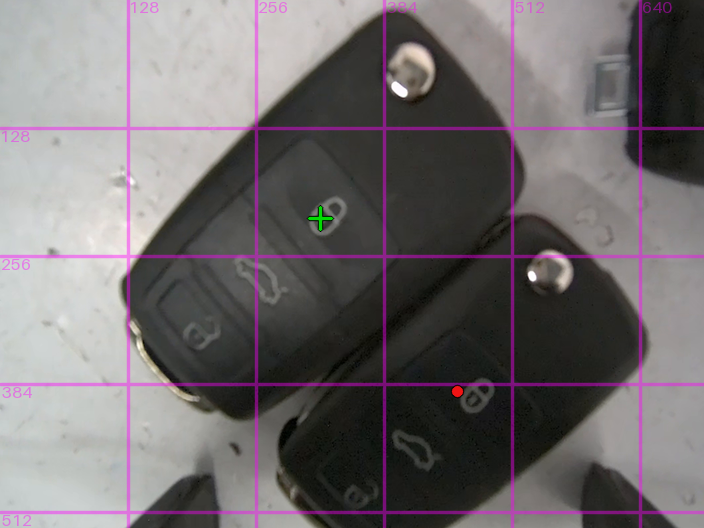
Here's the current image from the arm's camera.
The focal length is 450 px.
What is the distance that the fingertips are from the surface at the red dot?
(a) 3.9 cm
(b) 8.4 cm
(a) 3.9 cm
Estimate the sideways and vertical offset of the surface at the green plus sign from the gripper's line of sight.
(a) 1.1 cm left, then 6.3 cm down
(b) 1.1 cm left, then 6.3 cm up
(b) 1.1 cm left, then 6.3 cm up
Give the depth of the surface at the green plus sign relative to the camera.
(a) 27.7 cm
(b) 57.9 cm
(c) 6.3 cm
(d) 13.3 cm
(c) 6.3 cm
